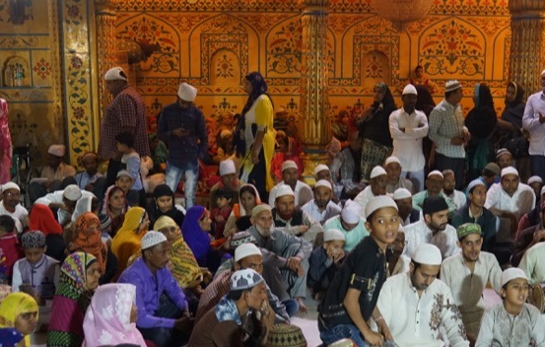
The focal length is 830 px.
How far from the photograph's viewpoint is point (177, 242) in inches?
252

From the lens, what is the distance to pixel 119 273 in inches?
259

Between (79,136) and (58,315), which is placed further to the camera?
(79,136)

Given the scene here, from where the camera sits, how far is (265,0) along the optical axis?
1334 cm

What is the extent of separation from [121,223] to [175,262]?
3.74ft

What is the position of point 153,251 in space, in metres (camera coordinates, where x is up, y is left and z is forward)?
(-0.52, 0.78, 5.50)

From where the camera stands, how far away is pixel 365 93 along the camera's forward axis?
13.5m

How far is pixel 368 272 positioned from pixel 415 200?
3.67 m

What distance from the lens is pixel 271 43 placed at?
530 inches

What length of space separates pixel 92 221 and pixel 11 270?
121 cm

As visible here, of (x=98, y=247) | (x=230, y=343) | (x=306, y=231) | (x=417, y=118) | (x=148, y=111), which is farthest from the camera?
(x=148, y=111)

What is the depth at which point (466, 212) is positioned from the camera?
7.58m

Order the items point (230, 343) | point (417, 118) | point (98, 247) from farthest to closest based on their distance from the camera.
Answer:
point (417, 118)
point (98, 247)
point (230, 343)

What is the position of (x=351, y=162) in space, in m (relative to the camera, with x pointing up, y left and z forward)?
(0.13, -0.97, 10.17)

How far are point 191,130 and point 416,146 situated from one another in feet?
8.12

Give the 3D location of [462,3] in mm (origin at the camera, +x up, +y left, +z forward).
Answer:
(2716, -3059, 13397)

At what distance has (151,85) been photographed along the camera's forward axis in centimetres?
1336

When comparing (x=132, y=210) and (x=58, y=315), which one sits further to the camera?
(x=132, y=210)

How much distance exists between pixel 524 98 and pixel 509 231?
3338mm

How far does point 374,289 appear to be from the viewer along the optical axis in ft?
16.0

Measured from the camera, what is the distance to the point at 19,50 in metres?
10.3

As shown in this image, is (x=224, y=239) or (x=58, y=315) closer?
(x=58, y=315)

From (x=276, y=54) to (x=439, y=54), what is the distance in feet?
8.63
